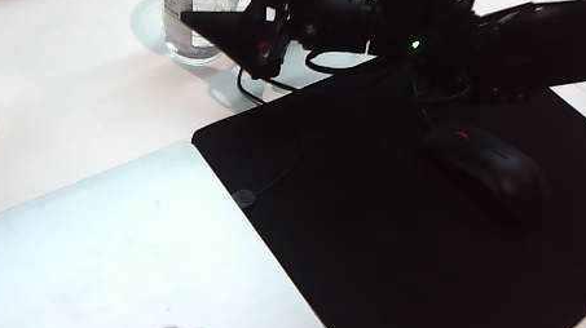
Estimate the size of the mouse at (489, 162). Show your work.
True span ≈ 10.8 cm
Edges: (440, 124), (544, 206)
Span in pixels = √((544 − 440)² + (206 − 124)²) = 132 px
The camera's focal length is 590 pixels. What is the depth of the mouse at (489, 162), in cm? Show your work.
Depth = focal length × true span / span in pixels = 590 × 10.8 / 132 = 48.3 cm
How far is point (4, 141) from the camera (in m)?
0.470
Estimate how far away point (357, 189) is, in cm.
48.3
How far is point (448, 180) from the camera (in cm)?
50.4
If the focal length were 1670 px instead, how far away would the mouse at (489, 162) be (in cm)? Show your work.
Depth = focal length × true span / span in pixels = 1670 × 10.8 / 132 = 136.6 cm
